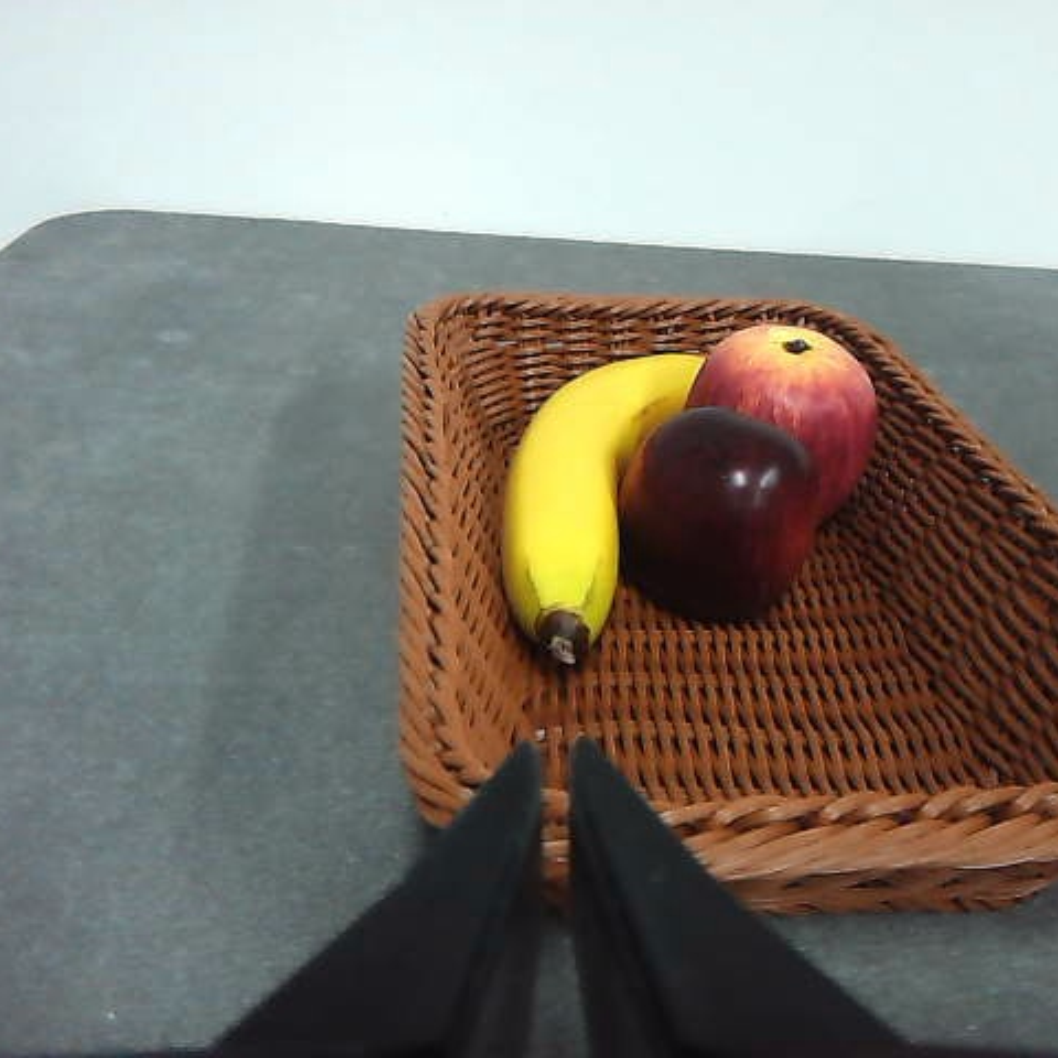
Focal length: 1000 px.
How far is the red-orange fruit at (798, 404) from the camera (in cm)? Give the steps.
Real size ≈ 6.5 cm
Edges: (726, 340), (864, 464)
Apparent size = √((864 - 726)² + (464 - 340)²) = 186 px
Depth = focal length × real size / apparent size = 1000 × 6.5 / 186 = 34.9 cm
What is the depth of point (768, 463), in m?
0.299
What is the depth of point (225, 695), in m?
0.296
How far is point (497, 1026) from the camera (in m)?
0.088
